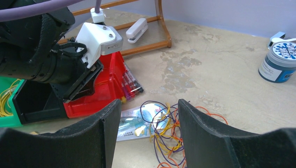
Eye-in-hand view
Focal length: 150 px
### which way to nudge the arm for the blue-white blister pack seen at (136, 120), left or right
left

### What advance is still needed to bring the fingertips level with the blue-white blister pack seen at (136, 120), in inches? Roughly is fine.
around 3 in

